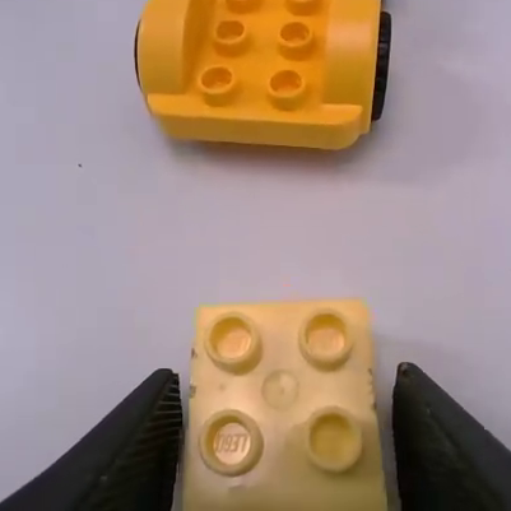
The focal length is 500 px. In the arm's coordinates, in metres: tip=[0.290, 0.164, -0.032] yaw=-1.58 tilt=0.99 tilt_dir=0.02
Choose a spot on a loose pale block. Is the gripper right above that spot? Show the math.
Loose pale block: at (280, 403)
Spot straight below the gripper: (285, 394)
Offset right in the image ≈ 0.000 m
Offset up in the image ≈ -0.004 m
Image right, in the arm's axes = (cos(yaw), sin(yaw)) = (cos(-1.58), sin(-1.58)) = (-0.009, -1.000)
Image up, in the arm's axes = (-sin(yaw), cos(yaw)) = (1.000, -0.009)
Move = offset right × image right + offset up × image up = 0.000 × (-0.009, -1.000) + (-0.004) × (1.000, -0.009) = (-0.004, 0.000) m
Target = tip + move = (0.290, 0.164) + (-0.004, 0.000) = (0.286, 0.164) m
Length of the move = √((-0.004)² + 0.000²) = 0.004 m
Lined up (within 0.02 m)? 0.004 < 0.02, so yes
